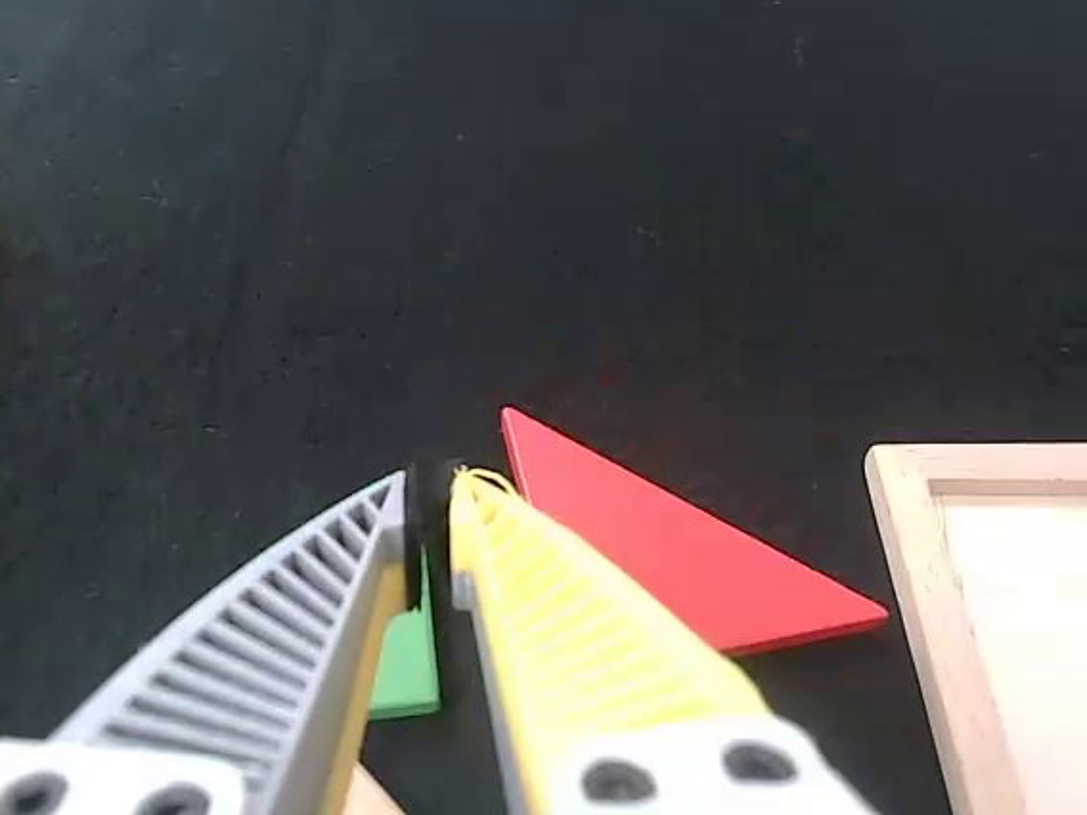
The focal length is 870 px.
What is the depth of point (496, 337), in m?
0.23
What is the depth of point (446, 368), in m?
0.22
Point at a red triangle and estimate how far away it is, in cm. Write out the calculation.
Pixel: (666, 540)
Edges: (512, 473), (820, 638)
Apparent size = √((820 − 512)² + (638 − 473)²) = 349 px
Physical size ≈ 7.1 cm
Distance = focal length × physical size ÷ apparent size = 870 × 7.1 ÷ 349 = 17.7 cm
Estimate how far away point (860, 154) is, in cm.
26.2
